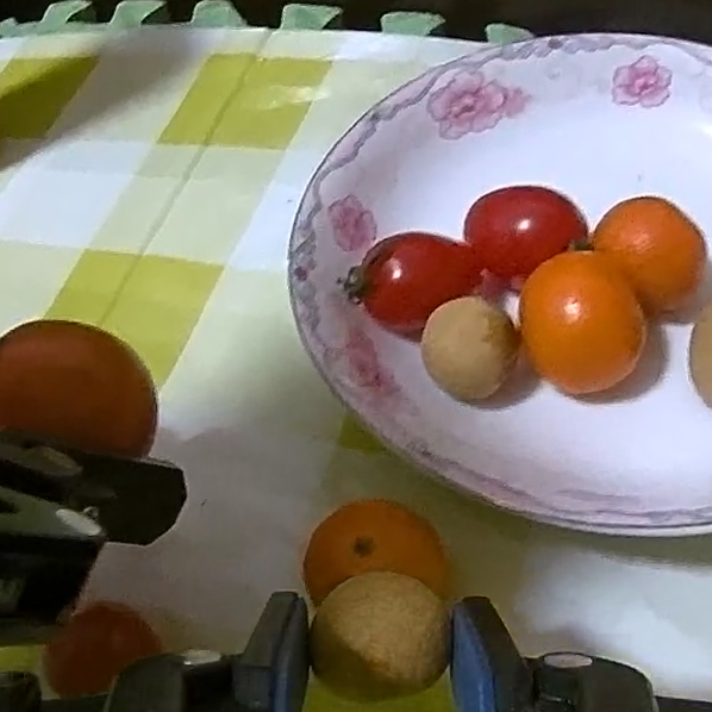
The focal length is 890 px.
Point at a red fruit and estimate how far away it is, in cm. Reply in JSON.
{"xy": [410, 275], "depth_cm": 22.8}
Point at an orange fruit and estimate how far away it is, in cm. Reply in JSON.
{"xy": [581, 318], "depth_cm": 21.0}
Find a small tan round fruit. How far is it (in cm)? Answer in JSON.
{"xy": [382, 635], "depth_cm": 13.7}
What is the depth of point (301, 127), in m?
0.316
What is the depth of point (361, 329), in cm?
23.3
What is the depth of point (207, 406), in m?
0.251
